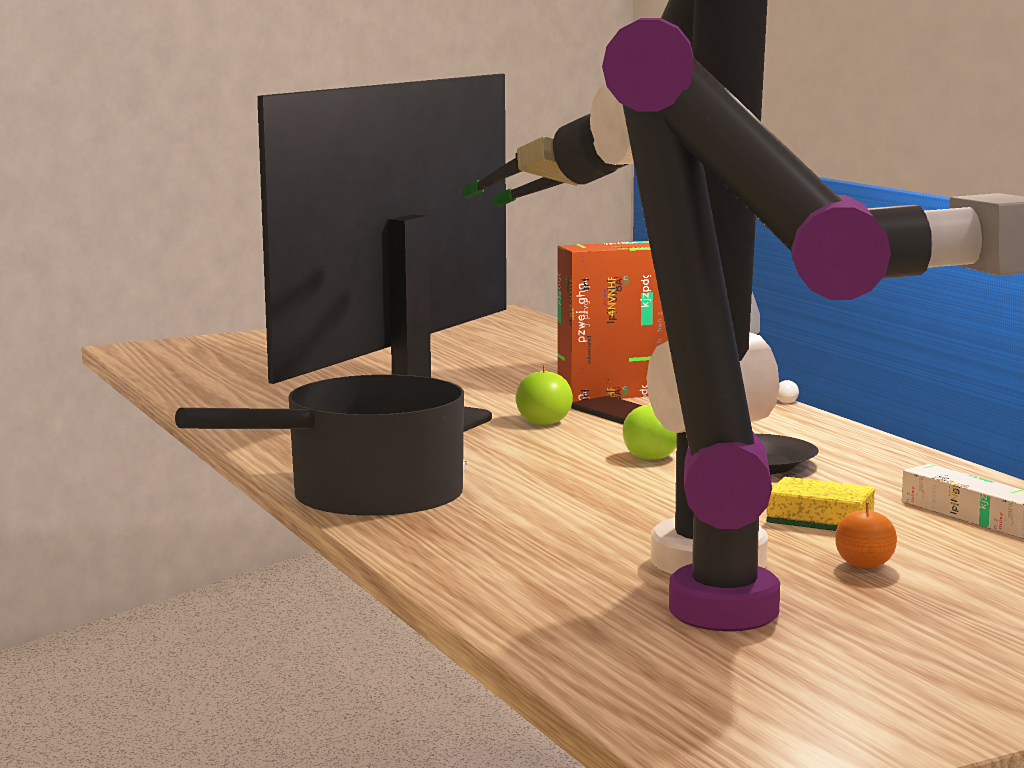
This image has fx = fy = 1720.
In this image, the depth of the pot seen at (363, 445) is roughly 1.9 metres.
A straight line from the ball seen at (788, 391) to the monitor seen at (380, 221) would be 0.6 metres long.
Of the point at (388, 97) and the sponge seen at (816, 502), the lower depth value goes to the sponge seen at (816, 502).
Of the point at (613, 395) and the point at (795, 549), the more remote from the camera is the point at (613, 395).
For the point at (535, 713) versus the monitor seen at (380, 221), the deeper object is the monitor seen at (380, 221).
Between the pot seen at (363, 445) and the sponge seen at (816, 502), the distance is 0.5 metres.
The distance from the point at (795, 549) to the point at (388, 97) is 0.8 metres.
